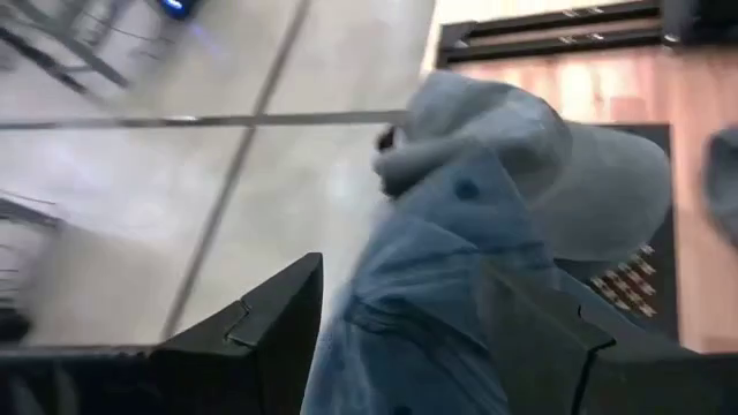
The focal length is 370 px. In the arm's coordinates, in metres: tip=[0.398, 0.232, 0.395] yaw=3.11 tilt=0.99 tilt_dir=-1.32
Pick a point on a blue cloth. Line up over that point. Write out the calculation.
Blue cloth: pixel (400, 363)
Where the gripper would land: (453, 331)
Error right in the picture ≈ -0.027 m
Error up in the picture ≈ -0.010 m
Picture right, in the arm's axes = (cos(yaw), sin(yaw)) = (cos(3.11), sin(3.11)) = (-1.000, 0.032)
Picture up, in the arm's axes = (-sin(yaw), cos(yaw)) = (-0.032, -1.000)
Move = error right · picture right + error up · picture up = -0.027 · (-1.000, 0.032) + (-0.010) · (-0.032, -1.000) = (0.027, 0.009) m
New position = tip + move = (0.398, 0.232) + (0.027, 0.009) = (0.425, 0.241) m
Distance to move = √(0.027² + 0.009²) = 0.028 m
Lined up before moving (within 0.02 m)? 0.028 ≥ 0.02, so no
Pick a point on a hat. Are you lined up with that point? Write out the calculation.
Hat: pixel (590, 172)
Where the gripper would land: (453, 331)
Error right in the picture ≈ 0.091 m
Error up in the picture ≈ 0.112 m
Picture right, in the arm's axes = (cos(yaw), sin(yaw)) = (cos(3.11), sin(3.11)) = (-1.000, 0.032)
Picture up, in the arm's axes = (-sin(yaw), cos(yaw)) = (-0.032, -1.000)
Move = error right · picture right + error up · picture up = 0.091 · (-1.000, 0.032) + 0.112 · (-0.032, -1.000) = (-0.095, -0.109) m
New position = tip + move = (0.398, 0.232) + (-0.095, -0.109) = (0.303, 0.123) m
Distance to move = √((-0.095)² + (-0.109)²) = 0.145 m
Lined up (within 0.02 m)? 0.145 ≥ 0.02, so no
